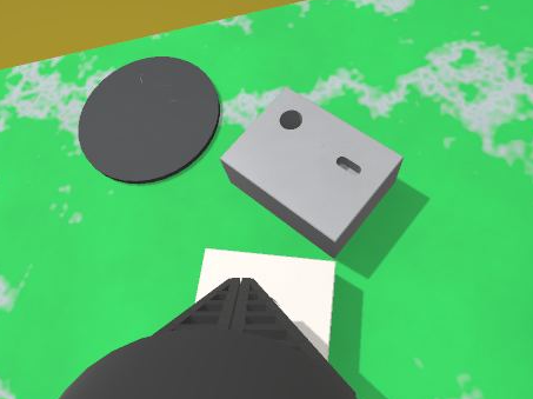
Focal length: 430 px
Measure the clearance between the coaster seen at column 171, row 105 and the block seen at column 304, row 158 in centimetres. About 2.7 cm
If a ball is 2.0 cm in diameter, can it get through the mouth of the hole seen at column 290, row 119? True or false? False
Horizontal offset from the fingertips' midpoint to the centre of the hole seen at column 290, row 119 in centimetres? About 9.6 cm
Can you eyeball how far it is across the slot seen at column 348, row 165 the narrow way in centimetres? About 0.6 cm
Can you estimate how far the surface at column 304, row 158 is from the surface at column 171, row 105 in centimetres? About 10.6 cm
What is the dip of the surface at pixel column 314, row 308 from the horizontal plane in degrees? About 0°
